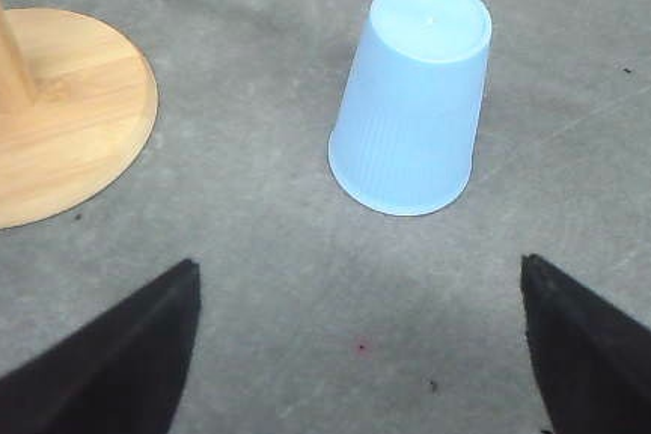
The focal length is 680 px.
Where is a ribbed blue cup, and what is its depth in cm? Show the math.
Position in the image: (403, 137)
Edges: (346, 86), (479, 106)
Span in pixels = √((479 - 346)² + (106 - 86)²) = 134 px
Actual span ≈ 6.7 cm
Distance from the camera = focal length · actual span / span in pixels = 680 · 6.7 / 134 = 34.0 cm
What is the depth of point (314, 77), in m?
0.43
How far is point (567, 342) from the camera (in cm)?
10.2
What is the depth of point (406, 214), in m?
0.37
